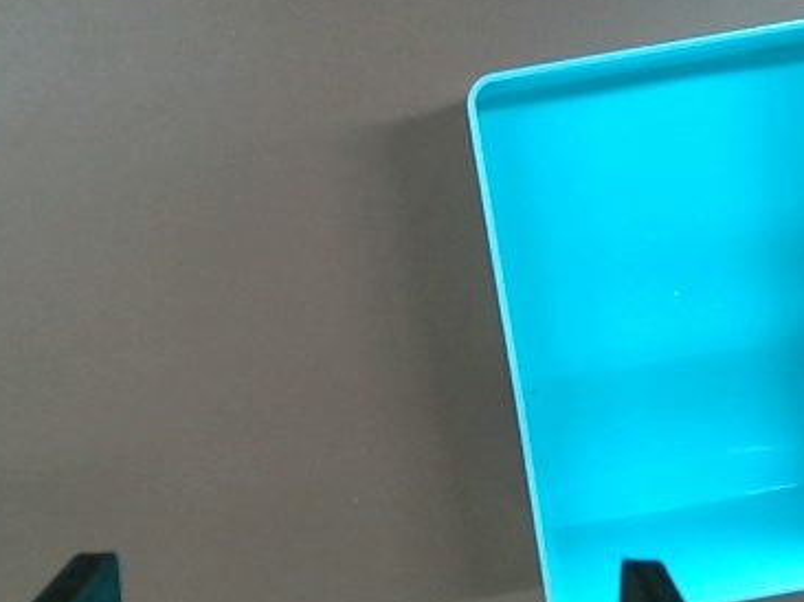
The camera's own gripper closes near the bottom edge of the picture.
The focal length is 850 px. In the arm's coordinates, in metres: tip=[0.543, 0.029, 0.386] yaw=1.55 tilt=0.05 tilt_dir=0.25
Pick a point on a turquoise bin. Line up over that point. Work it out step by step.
Turquoise bin: at (715, 209)
Where the gripper would land: (402, 263)
Offset right in the picture ≈ 0.200 m
Offset up in the picture ≈ 0.032 m
Picture right, in the arm's axes = (cos(yaw), sin(yaw)) = (cos(1.55), sin(1.55)) = (0.021, 1.000)
Picture up, in the arm's axes = (-sin(yaw), cos(yaw)) = (-1.000, 0.021)
Move = offset right * picture right + offset up * picture up = 0.200 * (0.021, 1.000) + 0.032 * (-1.000, 0.021) = (-0.028, 0.201) m
New position = tip + move = (0.543, 0.029) + (-0.028, 0.201) = (0.515, 0.230) m
Length of the move = sqrt((-0.028)^2 + 0.201^2) = 0.203 m
Lined up to begin with (within 0.02 m)? 0.203 >= 0.02, so no
